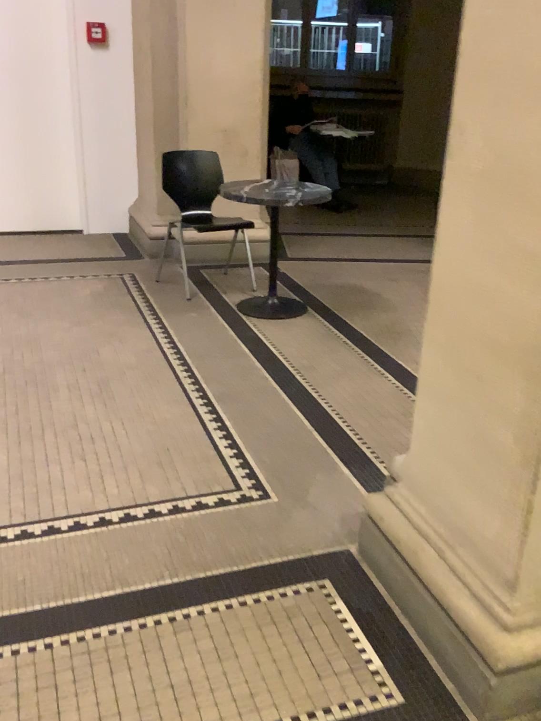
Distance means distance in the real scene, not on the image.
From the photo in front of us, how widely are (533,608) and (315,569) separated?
0.71 metres

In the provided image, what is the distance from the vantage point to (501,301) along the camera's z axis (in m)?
1.69

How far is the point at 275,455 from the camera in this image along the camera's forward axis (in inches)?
115

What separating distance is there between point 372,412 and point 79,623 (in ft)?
5.42

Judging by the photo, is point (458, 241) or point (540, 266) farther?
point (458, 241)

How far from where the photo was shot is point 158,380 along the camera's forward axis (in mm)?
3551

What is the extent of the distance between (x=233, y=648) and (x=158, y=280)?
3.39 meters

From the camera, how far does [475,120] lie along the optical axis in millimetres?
1724

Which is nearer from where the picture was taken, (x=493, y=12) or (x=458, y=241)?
(x=493, y=12)

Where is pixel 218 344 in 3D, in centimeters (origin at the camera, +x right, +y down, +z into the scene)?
(-27, -8, 400)

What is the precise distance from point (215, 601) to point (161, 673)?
0.95ft

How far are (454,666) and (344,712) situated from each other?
0.30m

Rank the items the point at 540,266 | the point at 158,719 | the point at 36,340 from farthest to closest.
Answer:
the point at 36,340 → the point at 158,719 → the point at 540,266

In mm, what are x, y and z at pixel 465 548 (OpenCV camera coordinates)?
(501, 483, 1928)

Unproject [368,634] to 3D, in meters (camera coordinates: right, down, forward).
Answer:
(0.26, 0.73, 2.00)

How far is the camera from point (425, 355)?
202 centimetres

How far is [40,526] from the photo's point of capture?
243cm

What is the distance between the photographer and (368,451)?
297 centimetres

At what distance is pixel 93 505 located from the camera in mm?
2562

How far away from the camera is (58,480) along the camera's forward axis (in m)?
2.71

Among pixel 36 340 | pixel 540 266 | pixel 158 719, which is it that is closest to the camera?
pixel 540 266

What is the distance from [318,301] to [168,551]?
2672 millimetres
